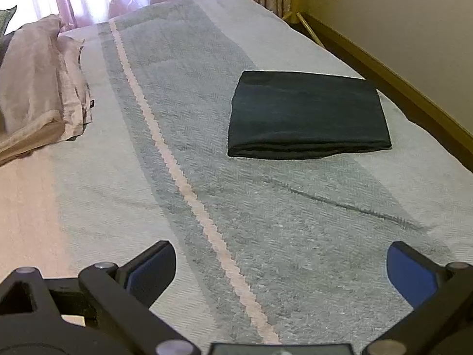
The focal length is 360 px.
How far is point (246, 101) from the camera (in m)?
0.863
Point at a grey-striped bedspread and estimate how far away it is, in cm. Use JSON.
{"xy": [272, 220], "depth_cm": 66.5}
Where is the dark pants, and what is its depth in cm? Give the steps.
Location: (308, 115)
Opposite edges: (230, 114), (385, 118)
Size in the image = sqrt((385 - 230)**2 + (118 - 114)**2) = 155 px
Physical size ~ 36.8 cm
Distance from the camera = focal length * physical size / size in the image = 360 * 36.8 / 155 = 85.5 cm
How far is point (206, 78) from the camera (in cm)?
98.6
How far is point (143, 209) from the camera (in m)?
0.674
